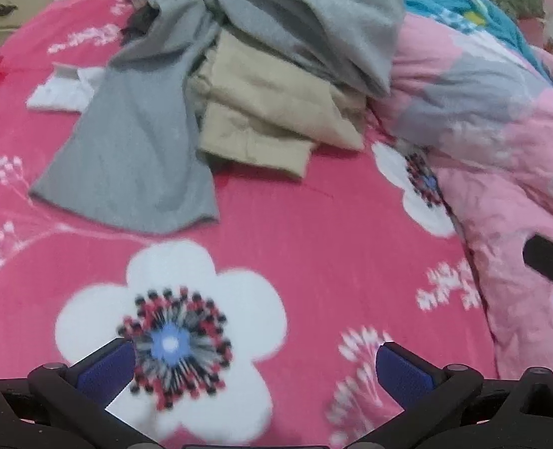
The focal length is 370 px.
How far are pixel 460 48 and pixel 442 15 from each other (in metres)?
0.141

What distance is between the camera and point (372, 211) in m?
0.536

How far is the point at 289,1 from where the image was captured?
41.6cm

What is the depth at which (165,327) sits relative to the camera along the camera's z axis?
0.377 metres

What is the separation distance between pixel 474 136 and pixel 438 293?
0.808ft

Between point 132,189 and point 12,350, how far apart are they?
0.242 m

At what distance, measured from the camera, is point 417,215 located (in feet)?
1.829

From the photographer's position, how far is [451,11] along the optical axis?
1.888 ft

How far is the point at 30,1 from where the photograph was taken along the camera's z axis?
0.897 meters

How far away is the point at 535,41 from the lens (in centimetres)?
100.9

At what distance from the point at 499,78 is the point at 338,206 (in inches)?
12.90

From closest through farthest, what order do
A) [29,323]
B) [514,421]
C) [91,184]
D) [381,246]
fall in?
[514,421] → [29,323] → [91,184] → [381,246]

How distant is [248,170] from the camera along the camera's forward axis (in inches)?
20.10

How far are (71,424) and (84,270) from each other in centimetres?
35.7

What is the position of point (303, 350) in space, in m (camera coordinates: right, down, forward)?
(0.032, 0.142, 0.407)

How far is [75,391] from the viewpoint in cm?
7.7

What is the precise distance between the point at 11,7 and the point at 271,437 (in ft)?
4.829

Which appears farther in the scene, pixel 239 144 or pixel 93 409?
pixel 239 144

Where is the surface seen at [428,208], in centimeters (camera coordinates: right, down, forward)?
(24.7, -2.9, 57.4)

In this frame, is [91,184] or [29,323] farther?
[91,184]

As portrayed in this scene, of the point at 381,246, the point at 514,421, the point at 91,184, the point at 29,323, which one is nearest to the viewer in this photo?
the point at 514,421

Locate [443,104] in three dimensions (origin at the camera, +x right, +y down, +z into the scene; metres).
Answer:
(0.256, -0.189, 0.516)
